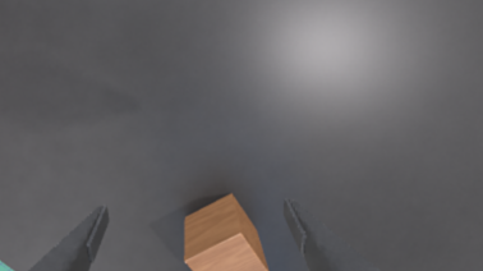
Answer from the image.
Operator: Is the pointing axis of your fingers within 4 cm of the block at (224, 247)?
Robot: no
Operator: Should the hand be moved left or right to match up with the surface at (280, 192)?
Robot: right
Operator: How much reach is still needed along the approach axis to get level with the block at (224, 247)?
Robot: 6.8 cm
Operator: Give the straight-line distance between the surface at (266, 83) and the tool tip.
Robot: 13.0 cm
